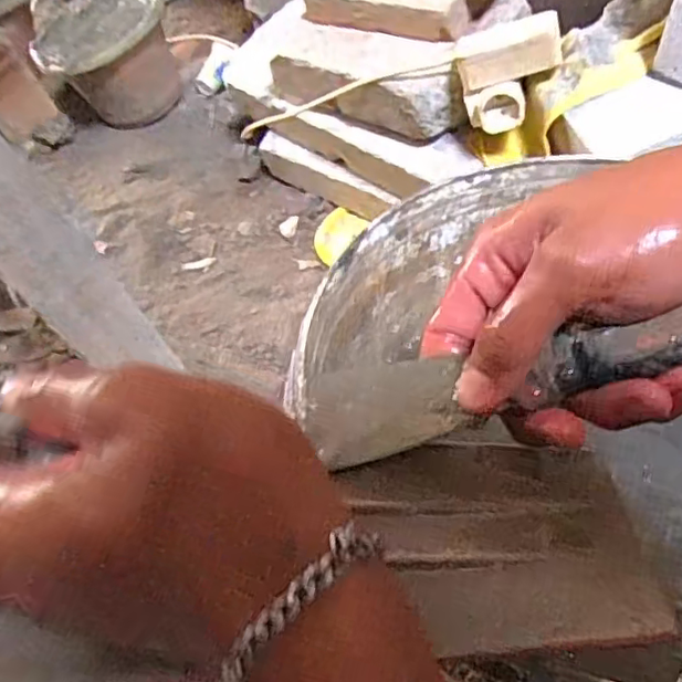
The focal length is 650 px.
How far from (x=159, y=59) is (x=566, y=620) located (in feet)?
3.605

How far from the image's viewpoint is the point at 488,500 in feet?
0.834

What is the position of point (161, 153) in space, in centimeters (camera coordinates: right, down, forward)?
(-31.0, -32.5, 115.9)

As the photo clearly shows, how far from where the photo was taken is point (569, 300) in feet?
0.731

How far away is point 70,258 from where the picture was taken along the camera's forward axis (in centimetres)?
48.4

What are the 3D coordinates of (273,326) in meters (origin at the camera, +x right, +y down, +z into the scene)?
(-0.087, -0.018, 0.847)

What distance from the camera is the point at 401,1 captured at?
77.4 cm

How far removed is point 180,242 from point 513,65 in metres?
0.551

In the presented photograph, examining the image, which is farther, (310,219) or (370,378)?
(310,219)

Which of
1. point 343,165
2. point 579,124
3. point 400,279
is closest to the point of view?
point 400,279

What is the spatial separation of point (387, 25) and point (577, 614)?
2.422 feet

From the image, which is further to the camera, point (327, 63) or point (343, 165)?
point (343, 165)

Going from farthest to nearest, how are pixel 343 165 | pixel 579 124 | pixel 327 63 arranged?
pixel 343 165 → pixel 327 63 → pixel 579 124

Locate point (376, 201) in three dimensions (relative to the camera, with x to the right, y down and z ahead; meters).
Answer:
(0.050, -0.193, 0.917)

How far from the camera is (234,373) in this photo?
2.687ft

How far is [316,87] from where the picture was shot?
85.5cm

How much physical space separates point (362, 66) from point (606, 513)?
674 millimetres

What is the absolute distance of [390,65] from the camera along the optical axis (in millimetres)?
776

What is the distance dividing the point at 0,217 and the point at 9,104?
0.236 ft

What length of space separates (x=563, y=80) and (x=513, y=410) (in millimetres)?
557

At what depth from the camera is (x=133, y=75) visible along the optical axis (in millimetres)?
1092

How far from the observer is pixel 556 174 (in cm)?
39.7
